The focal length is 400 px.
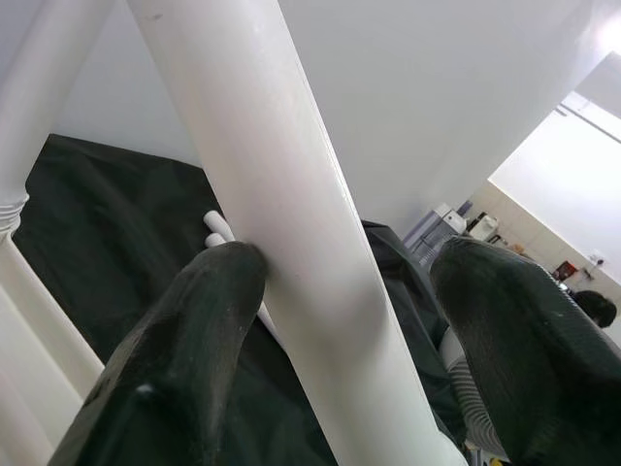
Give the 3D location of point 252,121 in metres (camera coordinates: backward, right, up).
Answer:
(-0.091, -0.015, 0.026)

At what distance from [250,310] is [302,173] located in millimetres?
34

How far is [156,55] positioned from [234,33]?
2.3cm

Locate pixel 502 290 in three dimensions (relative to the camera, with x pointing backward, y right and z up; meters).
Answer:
(-0.070, 0.033, -0.010)

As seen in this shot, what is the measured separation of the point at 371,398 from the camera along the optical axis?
0.331ft

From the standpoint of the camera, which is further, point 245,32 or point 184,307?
point 245,32

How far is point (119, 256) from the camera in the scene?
0.499 m

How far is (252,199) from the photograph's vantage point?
96 millimetres

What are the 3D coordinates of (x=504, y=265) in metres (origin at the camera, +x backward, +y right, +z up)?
(-0.076, 0.036, -0.006)

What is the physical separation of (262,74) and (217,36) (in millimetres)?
13

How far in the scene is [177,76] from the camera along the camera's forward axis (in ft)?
0.309

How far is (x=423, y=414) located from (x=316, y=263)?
0.169ft

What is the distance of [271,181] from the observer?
9.4cm

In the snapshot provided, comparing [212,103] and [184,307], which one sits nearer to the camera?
[184,307]

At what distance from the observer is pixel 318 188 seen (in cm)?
9.6

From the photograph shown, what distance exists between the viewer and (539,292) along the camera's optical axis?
0.223ft

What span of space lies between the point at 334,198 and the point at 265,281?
0.026 meters

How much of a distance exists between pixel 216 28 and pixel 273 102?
2.0cm

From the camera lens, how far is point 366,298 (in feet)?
0.327

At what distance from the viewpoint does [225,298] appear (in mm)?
74
